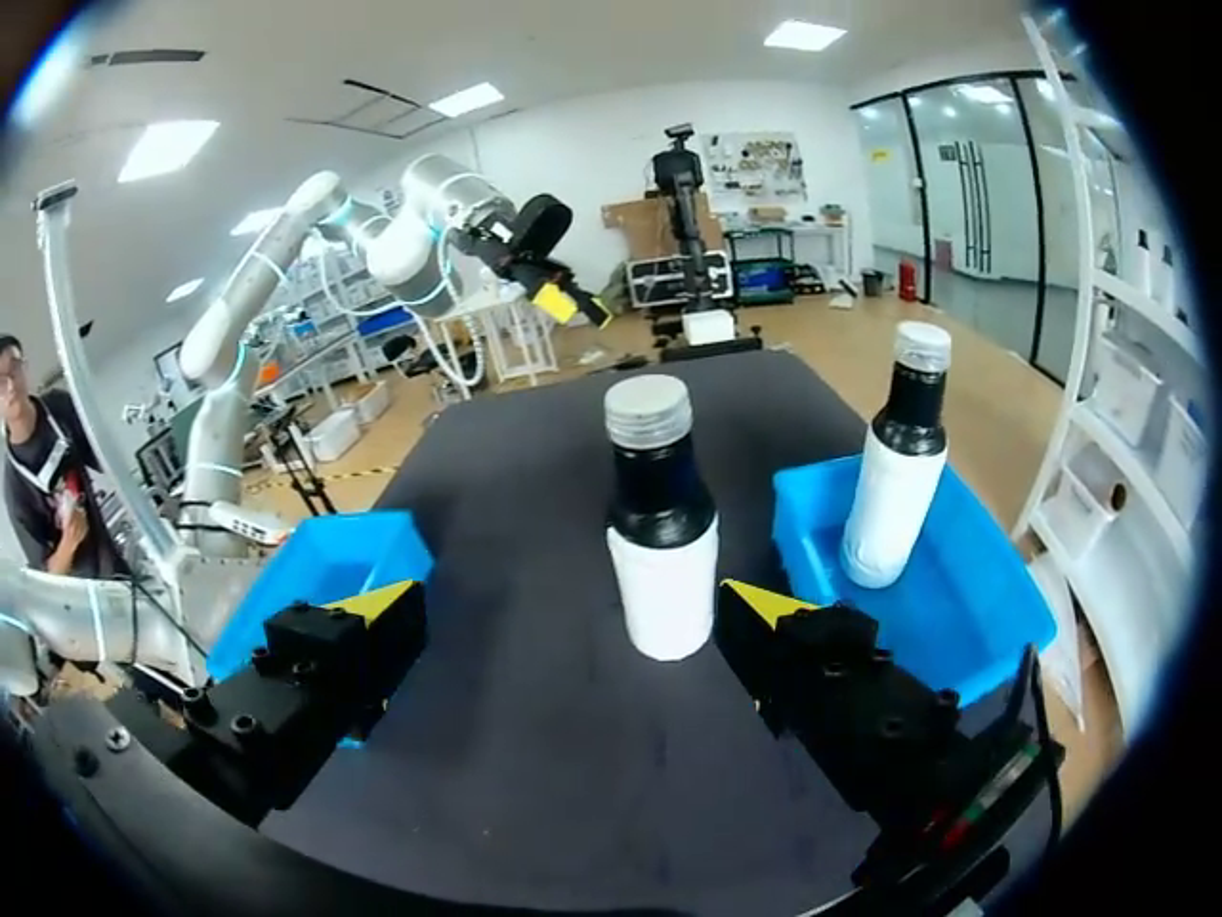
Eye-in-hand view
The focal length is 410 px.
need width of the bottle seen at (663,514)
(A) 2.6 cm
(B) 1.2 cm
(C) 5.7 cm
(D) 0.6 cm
(C)

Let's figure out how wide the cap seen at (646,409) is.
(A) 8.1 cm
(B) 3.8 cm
(B)

